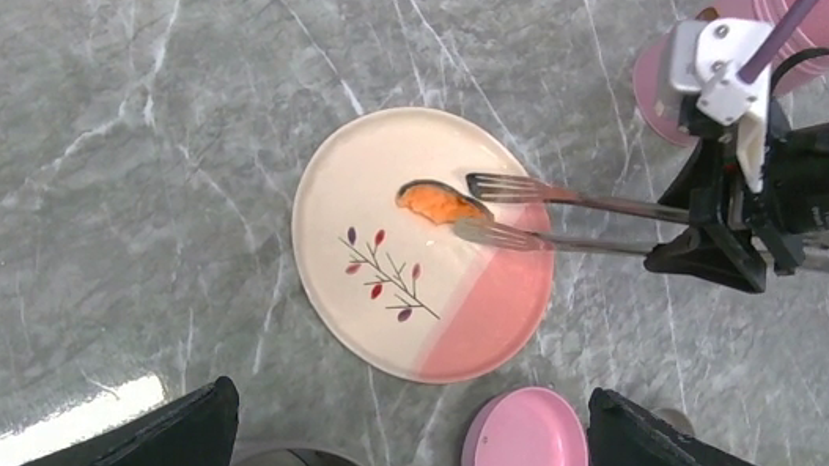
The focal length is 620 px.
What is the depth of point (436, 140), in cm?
47.7
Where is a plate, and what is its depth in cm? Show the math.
Pixel: (434, 307)
Endpoints: (375, 114), (464, 380)
Size in pixels = √((464 − 375)² + (380 − 114)²) = 280 px
Real size ≈ 20.8 cm
Distance = focal length × real size ÷ size in pixels = 620 × 20.8 ÷ 280 = 46.1 cm
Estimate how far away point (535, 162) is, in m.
0.525
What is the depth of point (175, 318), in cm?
38.9
